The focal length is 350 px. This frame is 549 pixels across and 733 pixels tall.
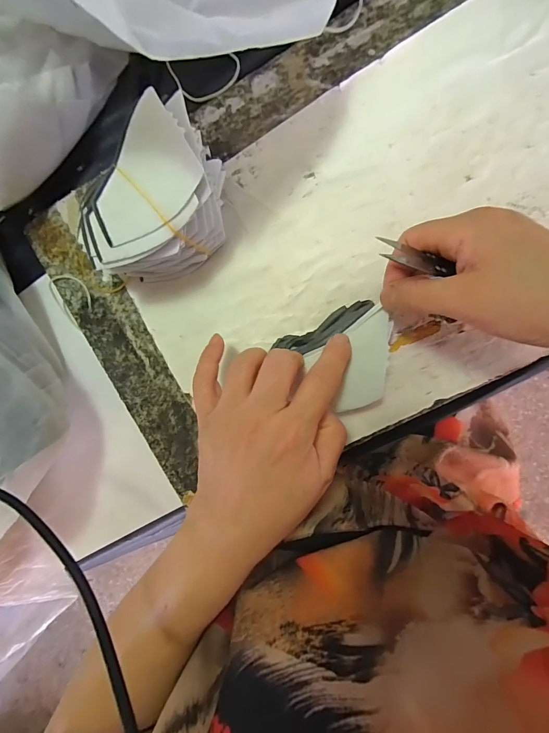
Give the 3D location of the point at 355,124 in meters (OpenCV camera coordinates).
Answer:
(0.061, -0.182, 0.266)

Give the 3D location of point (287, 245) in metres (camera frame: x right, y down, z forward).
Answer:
(0.010, -0.097, 0.283)

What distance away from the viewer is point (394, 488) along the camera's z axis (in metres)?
0.35

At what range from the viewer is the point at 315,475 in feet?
0.72

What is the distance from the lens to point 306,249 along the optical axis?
0.28 m

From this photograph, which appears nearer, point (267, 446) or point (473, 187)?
point (267, 446)

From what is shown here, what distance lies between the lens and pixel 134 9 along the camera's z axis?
138 millimetres

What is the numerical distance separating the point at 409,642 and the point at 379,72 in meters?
0.39

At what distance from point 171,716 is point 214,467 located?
15.0 cm

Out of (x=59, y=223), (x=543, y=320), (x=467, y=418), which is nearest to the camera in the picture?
(x=543, y=320)

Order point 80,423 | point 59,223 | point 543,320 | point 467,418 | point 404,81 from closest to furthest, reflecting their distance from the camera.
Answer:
point 543,320
point 404,81
point 59,223
point 80,423
point 467,418

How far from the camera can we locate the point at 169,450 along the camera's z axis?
1.046 ft

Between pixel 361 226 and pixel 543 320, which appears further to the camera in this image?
pixel 361 226

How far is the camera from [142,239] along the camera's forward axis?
224mm

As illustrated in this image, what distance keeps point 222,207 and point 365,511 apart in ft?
0.97

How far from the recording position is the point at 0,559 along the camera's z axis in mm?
322

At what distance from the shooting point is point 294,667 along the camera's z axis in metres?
0.21

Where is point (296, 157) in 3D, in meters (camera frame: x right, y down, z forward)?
(0.017, -0.161, 0.272)

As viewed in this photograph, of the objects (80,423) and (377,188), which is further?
(80,423)

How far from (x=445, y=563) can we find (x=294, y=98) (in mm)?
362

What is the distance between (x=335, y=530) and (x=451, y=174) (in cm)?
30.7

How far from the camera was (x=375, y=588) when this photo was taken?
0.26 meters

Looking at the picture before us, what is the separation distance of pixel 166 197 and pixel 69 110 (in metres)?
0.14
